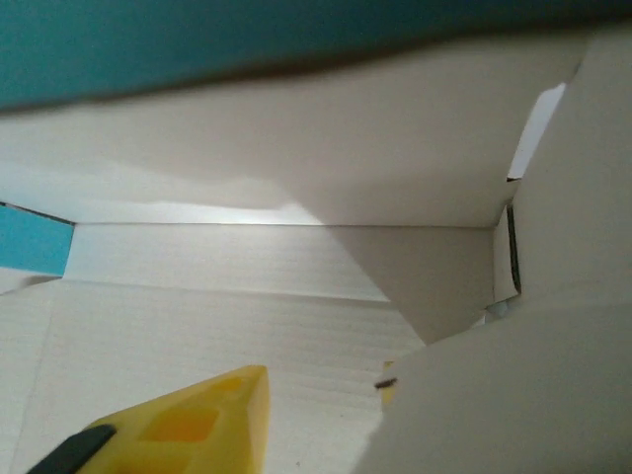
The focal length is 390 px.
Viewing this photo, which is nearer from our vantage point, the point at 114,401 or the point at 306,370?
the point at 306,370

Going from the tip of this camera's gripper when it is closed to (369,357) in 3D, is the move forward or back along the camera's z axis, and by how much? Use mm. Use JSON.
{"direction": "forward", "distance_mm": 41}

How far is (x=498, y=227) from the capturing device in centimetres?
12.7

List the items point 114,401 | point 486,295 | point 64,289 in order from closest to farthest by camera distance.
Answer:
point 486,295 < point 114,401 < point 64,289

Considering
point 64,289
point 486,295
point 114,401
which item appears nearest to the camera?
point 486,295

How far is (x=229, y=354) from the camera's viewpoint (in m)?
0.150

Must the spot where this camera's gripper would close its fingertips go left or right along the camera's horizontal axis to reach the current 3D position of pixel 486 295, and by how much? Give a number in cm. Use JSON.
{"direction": "right", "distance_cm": 5.4}

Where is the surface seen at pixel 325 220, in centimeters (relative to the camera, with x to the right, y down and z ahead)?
(0.4, -0.8, 14.7)

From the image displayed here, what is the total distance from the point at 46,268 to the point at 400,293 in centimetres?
16.0

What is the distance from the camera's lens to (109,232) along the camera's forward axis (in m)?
0.185

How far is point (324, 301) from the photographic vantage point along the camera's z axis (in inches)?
5.67

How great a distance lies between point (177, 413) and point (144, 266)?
11.7 centimetres

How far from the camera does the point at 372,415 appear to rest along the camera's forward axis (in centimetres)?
12.9

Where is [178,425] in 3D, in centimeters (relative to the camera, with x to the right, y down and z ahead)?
(-2.5, 3.4, 7.1)

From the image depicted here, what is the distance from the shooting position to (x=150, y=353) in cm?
16.1

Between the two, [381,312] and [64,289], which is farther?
[64,289]

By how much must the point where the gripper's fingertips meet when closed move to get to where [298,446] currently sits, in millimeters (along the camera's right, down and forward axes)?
(-8, 37, 41)

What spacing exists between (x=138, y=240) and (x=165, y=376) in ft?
0.205

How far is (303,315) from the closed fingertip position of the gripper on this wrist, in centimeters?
5.3

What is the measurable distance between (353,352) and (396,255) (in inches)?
1.47

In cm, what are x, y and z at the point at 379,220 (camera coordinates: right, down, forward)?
(2.3, -0.7, 14.1)

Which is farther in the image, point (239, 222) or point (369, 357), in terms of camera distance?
point (239, 222)

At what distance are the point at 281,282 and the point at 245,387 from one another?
2.94 inches

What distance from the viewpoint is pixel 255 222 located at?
158mm

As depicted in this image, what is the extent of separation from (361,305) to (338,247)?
24 mm

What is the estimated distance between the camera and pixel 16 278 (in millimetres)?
196

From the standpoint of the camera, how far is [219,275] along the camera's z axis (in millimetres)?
160
